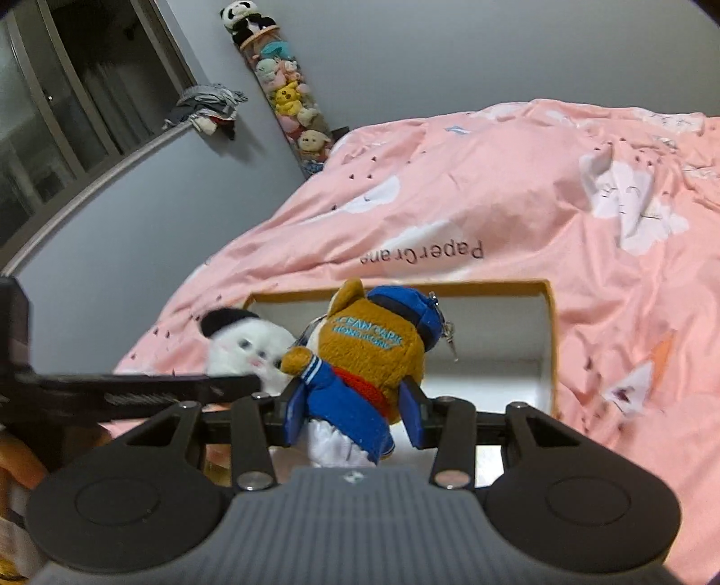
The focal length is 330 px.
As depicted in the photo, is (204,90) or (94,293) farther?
(204,90)

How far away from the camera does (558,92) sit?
3.776 ft

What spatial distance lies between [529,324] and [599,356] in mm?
88

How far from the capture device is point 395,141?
76.4cm

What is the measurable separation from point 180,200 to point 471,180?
1391 mm

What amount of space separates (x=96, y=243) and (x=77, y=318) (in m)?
0.305

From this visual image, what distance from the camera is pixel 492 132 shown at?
469 mm

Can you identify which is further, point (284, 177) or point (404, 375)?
point (284, 177)

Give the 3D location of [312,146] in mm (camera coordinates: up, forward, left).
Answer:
(935, 1898, 253)

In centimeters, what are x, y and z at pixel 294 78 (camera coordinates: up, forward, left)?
(130.1, 164.7, 34.7)

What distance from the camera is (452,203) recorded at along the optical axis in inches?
16.84

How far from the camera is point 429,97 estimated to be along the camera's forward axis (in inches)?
60.54

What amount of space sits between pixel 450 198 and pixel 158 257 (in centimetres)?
131.9

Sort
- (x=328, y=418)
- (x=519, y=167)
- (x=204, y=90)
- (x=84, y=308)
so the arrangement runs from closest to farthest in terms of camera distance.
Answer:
(x=328, y=418)
(x=519, y=167)
(x=84, y=308)
(x=204, y=90)

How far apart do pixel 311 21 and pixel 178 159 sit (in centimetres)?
108.4

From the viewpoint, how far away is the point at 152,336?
1.835 feet

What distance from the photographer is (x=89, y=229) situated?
1002 millimetres

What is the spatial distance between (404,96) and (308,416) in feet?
6.273

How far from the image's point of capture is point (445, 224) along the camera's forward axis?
417 mm

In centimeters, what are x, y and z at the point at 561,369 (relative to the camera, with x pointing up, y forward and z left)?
(-6.9, 28.1, -20.6)

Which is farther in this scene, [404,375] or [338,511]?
[404,375]

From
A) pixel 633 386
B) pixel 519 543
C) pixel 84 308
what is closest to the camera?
pixel 519 543

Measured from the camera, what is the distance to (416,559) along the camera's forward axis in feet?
0.117
